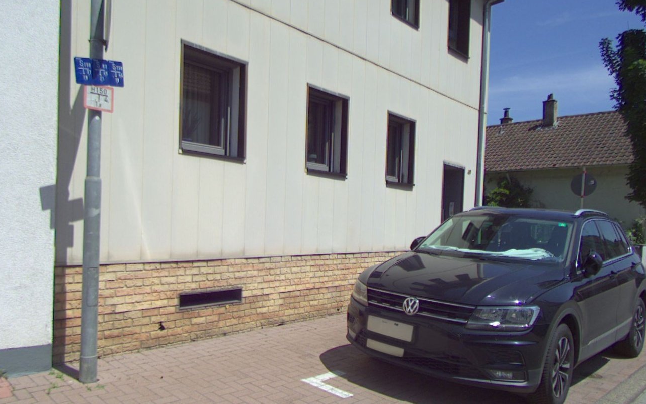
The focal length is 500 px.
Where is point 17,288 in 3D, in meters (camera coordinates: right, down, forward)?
(-2.50, 0.68, 3.77)

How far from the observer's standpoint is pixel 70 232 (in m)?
4.15

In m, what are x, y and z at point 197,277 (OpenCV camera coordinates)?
(-1.36, 0.79, 5.25)

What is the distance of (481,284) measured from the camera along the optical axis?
4096 millimetres

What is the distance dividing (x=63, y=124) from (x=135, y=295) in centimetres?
166

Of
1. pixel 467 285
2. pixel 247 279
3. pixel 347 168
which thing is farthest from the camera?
pixel 347 168

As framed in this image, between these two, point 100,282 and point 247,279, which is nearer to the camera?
point 100,282

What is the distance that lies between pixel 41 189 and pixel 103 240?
738mm

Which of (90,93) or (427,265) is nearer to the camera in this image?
(90,93)

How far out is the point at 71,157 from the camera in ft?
13.7

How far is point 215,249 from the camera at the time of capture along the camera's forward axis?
546cm

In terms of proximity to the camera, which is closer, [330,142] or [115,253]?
[115,253]

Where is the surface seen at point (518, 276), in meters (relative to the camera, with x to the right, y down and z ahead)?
(1.58, 0.59, 4.31)

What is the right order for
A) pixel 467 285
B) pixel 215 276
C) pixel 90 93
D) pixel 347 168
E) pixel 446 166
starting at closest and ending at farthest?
pixel 90 93 → pixel 467 285 → pixel 215 276 → pixel 347 168 → pixel 446 166

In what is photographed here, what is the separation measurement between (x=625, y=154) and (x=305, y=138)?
16984 mm

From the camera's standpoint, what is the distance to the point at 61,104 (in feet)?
13.3

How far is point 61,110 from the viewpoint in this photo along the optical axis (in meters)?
4.07

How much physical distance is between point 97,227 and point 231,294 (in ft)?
6.64

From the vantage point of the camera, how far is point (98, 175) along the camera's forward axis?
4.37 m

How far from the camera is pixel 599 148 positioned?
20853 millimetres

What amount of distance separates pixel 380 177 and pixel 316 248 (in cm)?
191

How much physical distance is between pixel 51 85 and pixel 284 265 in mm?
3451

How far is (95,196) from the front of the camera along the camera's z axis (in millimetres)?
4348
